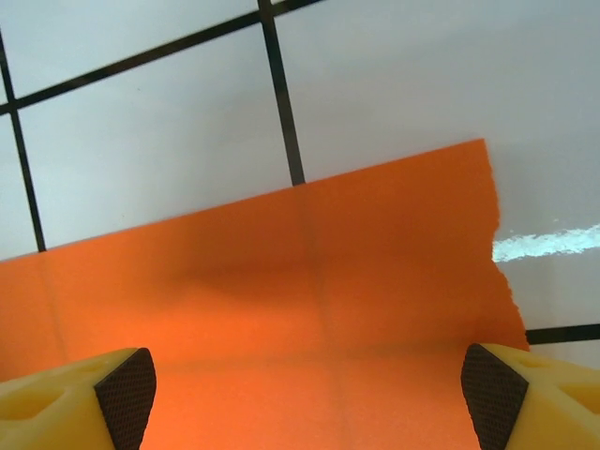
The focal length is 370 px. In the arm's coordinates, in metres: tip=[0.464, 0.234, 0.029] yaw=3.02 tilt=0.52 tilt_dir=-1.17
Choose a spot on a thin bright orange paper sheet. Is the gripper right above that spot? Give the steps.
Thin bright orange paper sheet: at (307, 316)
Where the gripper would land: (321, 345)
Error right in the picture: about -0.004 m
Error up in the picture: about 0.009 m
Picture right, in the arm's axes = (cos(yaw), sin(yaw)) = (cos(3.02), sin(3.02)) = (-0.993, 0.121)
Picture up, in the arm's axes = (-sin(yaw), cos(yaw)) = (-0.121, -0.993)
Move = error right * picture right + error up * picture up = -0.004 * (-0.993, 0.121) + 0.009 * (-0.121, -0.993) = (0.003, -0.009) m
New position = tip + move = (0.464, 0.234) + (0.003, -0.009) = (0.467, 0.225) m
Length of the move = sqrt(0.003^2 + (-0.009)^2) = 0.009 m
Lined up (within 0.02 m)? 0.009 < 0.02, so yes
